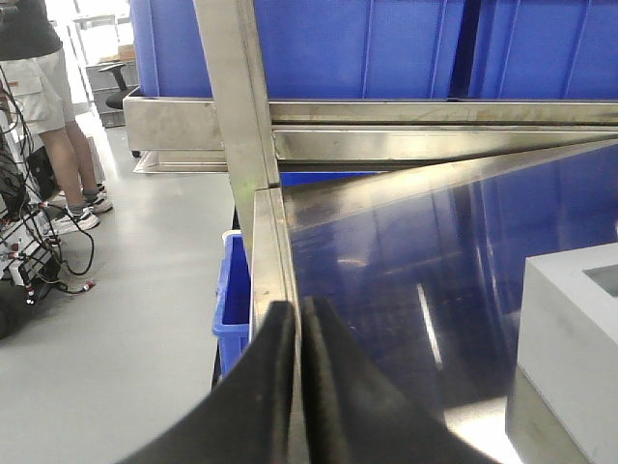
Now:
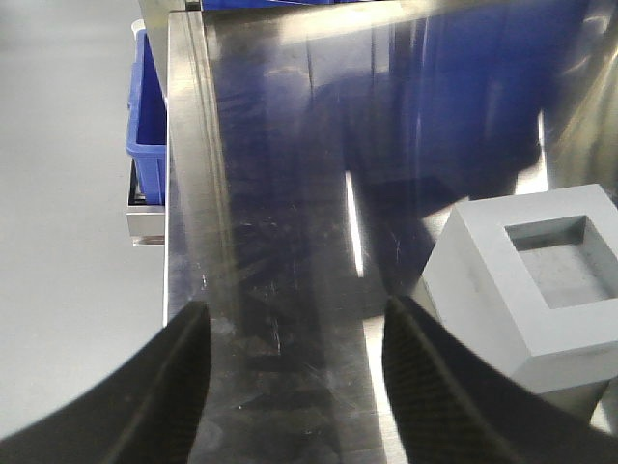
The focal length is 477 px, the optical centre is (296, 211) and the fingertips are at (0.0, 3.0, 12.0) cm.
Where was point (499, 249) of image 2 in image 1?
[582, 287]
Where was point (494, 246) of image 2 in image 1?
[577, 284]
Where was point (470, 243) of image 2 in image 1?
[552, 288]
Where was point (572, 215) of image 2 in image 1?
out of view
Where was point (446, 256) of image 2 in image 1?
[533, 319]
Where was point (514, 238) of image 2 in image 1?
[598, 282]
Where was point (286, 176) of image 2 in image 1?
[358, 291]
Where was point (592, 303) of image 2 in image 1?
out of view
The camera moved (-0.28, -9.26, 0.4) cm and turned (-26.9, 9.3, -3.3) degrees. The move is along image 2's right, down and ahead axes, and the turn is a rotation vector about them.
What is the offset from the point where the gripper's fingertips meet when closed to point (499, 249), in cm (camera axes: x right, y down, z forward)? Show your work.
In image 1: (582, 287)
Lens distortion: small
Corrected for the turn = (582, 287) rotated by (26.9, -9.3, 3.3) degrees = (493, 74)
Shift in y = 74 - 249 = -175 px
Pixels from centre = 74 - 211 = -137 px
Depth = (focal length * move down - pixels from centre * move ahead) / shift = (477 * (-9.26) - (-137) * 0.4) / (-175) = (-4417.02 - (-54.8)) / (-175) = -4362.22 / (-175) = 24.9 cm
Right of the camera = (x - centre x) * depth / focal length = (499 - 296) * 24.9 / 477 = 10.6 cm
Down from the camera = (y - centre y) * depth / focal length = (249 - 211) * 24.9 / 477 = 2.0 cm
Offset = (right, down, depth) - fingertips = (10.6, 2.0, 24.9) - (0.0, 3.0, 12.0) = (10.6, -1.0, 12.9) cm
Between the fingers? no
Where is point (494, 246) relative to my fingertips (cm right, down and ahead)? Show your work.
In image 1: (577, 284)
Lens distortion: small
Corrected for the turn = (577, 284) rotated by (26.9, -9.3, 3.3) degrees = (489, 71)
Shift in y = 71 - 246 = -175 px
Pixels from centre = 71 - 211 = -140 px
Depth = (focal length * move down - pixels from centre * move ahead) / shift = (477 * (-9.26) - (-140) * 0.4) / (-175) = (-4417.02 - (-56)) / (-175) = -4361.02 / (-175) = 24.9 cm
Right of the camera = (x - centre x) * depth / focal length = (494 - 296) * 24.9 / 477 = 10.3 cm
Down from the camera = (y - centre y) * depth / focal length = (246 - 211) * 24.9 / 477 = 1.8 cm
Offset = (right, down, depth) - fingertips = (10.3, 1.8, 24.9) - (0.0, 3.0, 12.0) = (10.3, -1.2, 12.9) cm
Between the fingers? no
